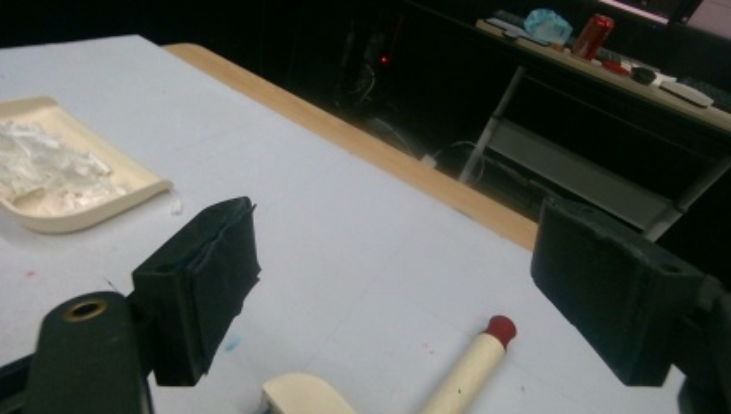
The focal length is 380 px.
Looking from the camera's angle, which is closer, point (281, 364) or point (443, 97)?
point (281, 364)

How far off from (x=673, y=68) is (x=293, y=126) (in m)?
1.432

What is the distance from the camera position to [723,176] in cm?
128.3

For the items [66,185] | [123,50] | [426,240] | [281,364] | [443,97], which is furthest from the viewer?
[443,97]

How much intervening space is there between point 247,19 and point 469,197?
1.302 meters

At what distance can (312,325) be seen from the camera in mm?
267

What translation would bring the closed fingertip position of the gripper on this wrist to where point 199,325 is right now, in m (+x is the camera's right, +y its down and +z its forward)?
(-0.039, 0.015, -0.044)

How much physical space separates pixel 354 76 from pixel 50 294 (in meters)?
1.773

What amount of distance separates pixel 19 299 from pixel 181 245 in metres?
0.239

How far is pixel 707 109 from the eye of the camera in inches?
39.51

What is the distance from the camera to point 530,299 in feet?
1.135

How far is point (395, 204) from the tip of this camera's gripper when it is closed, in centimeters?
29.3

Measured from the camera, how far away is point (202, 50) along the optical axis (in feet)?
2.064

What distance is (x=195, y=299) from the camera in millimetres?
67

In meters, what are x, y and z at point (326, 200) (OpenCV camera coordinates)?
(-0.038, -0.006, 0.379)

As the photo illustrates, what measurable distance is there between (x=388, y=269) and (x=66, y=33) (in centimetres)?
117.6

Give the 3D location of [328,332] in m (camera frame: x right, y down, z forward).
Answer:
(-0.026, 0.089, 0.266)

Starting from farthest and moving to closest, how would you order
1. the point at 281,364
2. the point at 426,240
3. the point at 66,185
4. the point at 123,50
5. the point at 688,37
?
the point at 688,37
the point at 123,50
the point at 426,240
the point at 66,185
the point at 281,364

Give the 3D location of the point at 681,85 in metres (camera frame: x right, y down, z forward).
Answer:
(0.900, -0.345, 1.057)

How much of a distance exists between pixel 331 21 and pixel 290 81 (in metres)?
0.284

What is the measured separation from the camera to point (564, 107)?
1.431 meters

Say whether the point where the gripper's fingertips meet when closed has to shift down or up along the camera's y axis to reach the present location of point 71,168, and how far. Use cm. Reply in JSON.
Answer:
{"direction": "up", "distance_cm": 3.6}

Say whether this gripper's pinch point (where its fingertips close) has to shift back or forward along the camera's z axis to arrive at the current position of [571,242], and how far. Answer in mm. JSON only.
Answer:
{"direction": "back", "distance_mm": 28}

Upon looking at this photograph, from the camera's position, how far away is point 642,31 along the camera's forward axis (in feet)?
4.146

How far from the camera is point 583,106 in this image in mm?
1393

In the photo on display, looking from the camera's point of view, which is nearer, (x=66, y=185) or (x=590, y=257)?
(x=590, y=257)
